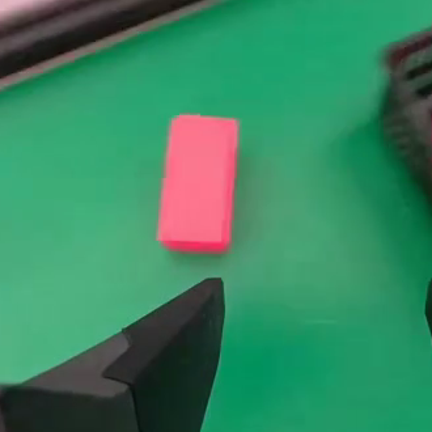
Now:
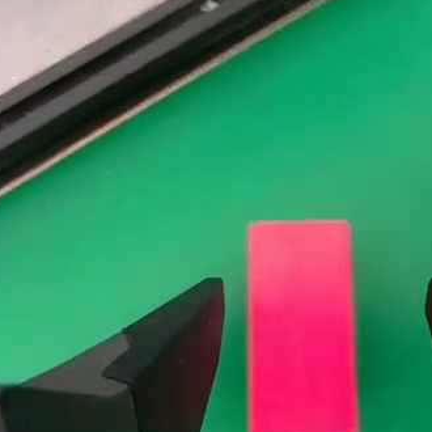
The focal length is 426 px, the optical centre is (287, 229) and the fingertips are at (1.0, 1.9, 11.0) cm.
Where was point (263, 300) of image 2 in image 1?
[173, 162]
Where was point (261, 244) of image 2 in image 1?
[177, 129]
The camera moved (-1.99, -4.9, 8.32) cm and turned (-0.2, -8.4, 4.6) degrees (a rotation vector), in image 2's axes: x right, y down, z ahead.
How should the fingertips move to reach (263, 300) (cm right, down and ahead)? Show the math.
In image 1: (173, 162)
Lens distortion: small
Corrected for the turn = (173, 162) rotated by (0.2, 8.4, -4.6) degrees = (233, 169)
Parallax in y = 169 - 300 = -131 px
Pixels from centre = 169 - 229 = -60 px
Depth = (focal length · move down - pixels from centre · move ahead) / parallax = (426 · (-4.9) - (-60) · 8.32) / (-131) = (-2087.4 - (-499.2)) / (-131) = -1588.2 / (-131) = 12.1 cm
Right of the camera = (x - centre x) · depth / focal length = (263 - 287) · 12.1 / 426 = -0.7 cm
Down from the camera = (y - centre y) · depth / focal length = (300 - 229) · 12.1 / 426 = 2.0 cm
Offset = (right, down, depth) - fingertips = (-0.7, 2.0, 12.1) - (1.0, 1.9, 11.0) = (-1.7, 0.1, 1.1) cm
Between the fingers? maybe
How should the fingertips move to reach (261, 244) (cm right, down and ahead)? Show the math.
In image 1: (177, 129)
Lens distortion: small
Corrected for the turn = (177, 129) rotated by (0.2, 8.4, -4.6) degrees = (234, 137)
Parallax in y = 137 - 244 = -107 px
Pixels from centre = 137 - 229 = -92 px
Depth = (focal length · move down - pixels from centre · move ahead) / parallax = (426 · (-4.9) - (-92) · 8.32) / (-107) = (-2087.4 - (-765.44)) / (-107) = -1321.96 / (-107) = 12.4 cm
Right of the camera = (x - centre x) · depth / focal length = (261 - 287) · 12.4 / 426 = -0.8 cm
Down from the camera = (y - centre y) · depth / focal length = (244 - 229) · 12.4 / 426 = 0.4 cm
Offset = (right, down, depth) - fingertips = (-0.8, 0.4, 12.4) - (1.0, 1.9, 11.0) = (-1.8, -1.5, 1.4) cm
Between the fingers? no
